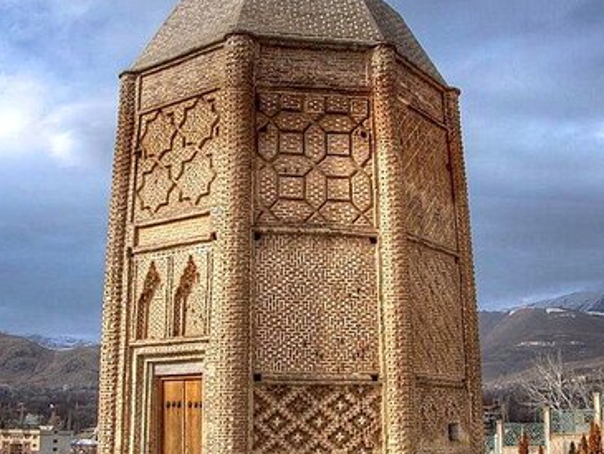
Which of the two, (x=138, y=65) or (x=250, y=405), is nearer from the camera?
(x=250, y=405)

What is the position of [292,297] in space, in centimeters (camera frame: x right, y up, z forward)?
(-16, -112, 1295)

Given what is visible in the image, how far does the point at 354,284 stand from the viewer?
13.2 m

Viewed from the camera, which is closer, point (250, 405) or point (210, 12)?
point (250, 405)

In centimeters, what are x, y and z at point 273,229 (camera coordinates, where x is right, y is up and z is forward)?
(-45, -4, 1311)

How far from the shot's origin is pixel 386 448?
12.5 metres

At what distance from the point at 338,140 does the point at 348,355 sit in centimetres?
364

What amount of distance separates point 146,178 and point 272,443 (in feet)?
17.8

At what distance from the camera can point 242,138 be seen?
43.4ft

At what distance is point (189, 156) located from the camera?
46.5ft

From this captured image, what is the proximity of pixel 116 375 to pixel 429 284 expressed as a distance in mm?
5647

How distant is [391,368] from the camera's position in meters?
12.7

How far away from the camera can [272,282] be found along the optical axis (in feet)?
42.5

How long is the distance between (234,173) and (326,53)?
2805 mm

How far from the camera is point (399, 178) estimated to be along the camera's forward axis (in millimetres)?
13480

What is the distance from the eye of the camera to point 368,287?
43.4ft

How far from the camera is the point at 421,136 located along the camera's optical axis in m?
15.0

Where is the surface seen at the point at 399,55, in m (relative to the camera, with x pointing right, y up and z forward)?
(1.72, 3.01, 14.42)

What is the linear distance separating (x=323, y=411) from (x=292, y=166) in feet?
13.2

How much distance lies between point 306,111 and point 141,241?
375 cm
